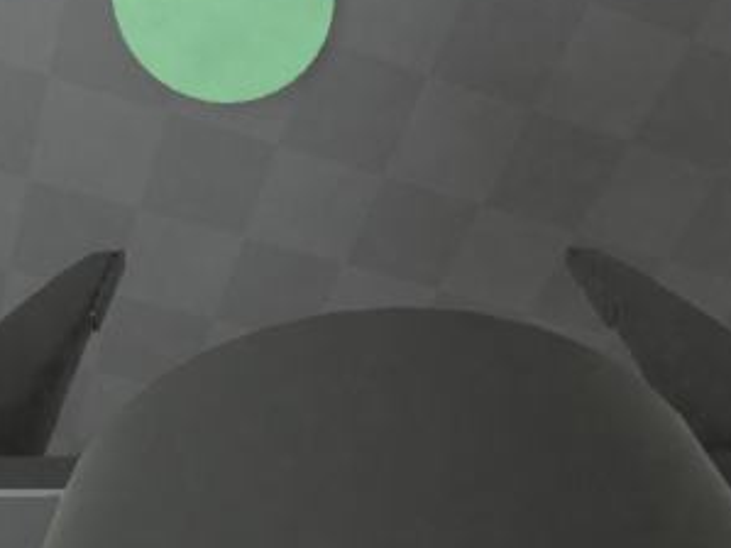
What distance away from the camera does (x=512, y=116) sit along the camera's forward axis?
12.85 inches

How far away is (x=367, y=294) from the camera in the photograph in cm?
37.6

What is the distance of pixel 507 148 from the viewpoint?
0.34 m

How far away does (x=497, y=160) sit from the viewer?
1.113ft
